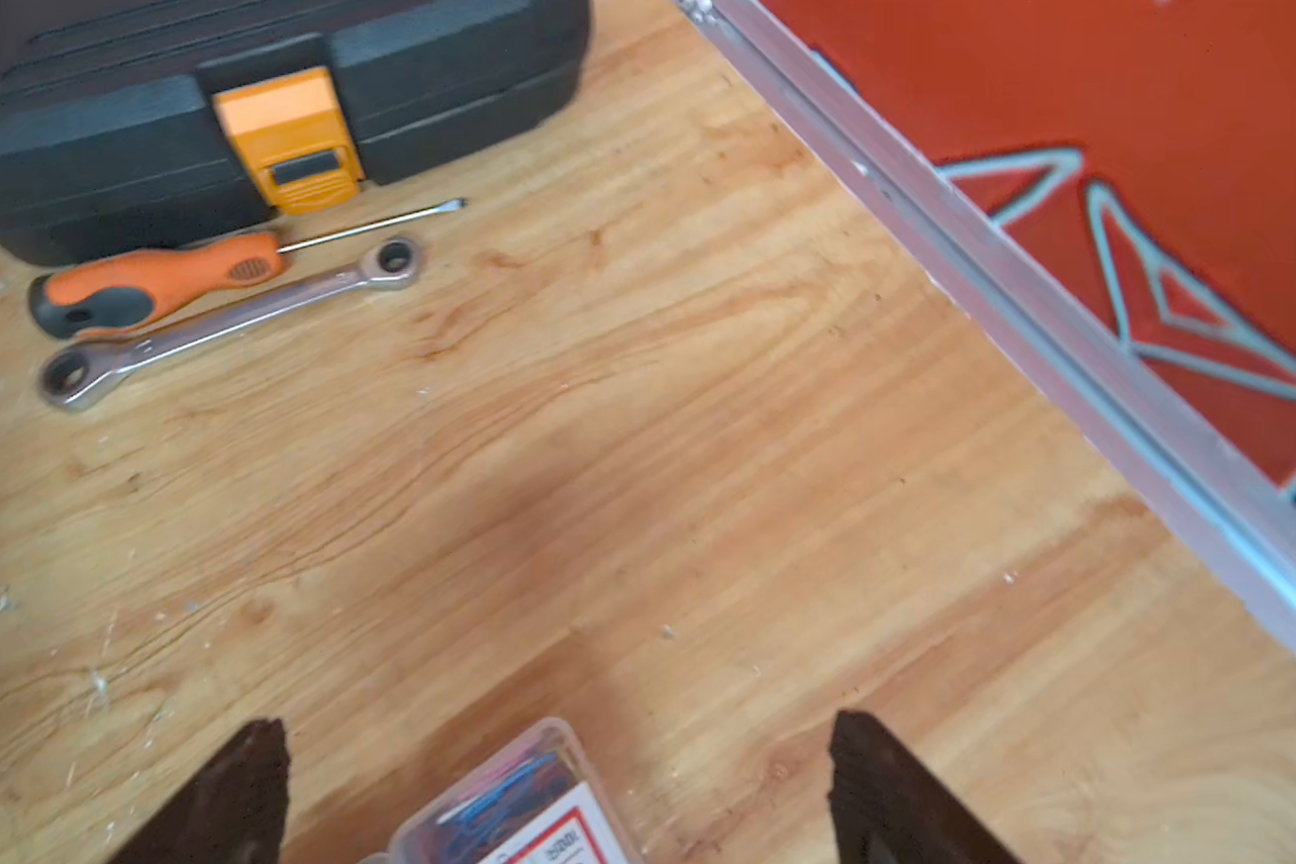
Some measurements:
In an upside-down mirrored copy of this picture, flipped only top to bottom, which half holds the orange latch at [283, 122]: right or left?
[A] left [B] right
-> [A]
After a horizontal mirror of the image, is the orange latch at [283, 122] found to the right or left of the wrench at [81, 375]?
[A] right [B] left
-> [B]
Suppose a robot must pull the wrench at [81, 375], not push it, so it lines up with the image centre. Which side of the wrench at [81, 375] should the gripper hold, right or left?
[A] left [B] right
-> [B]
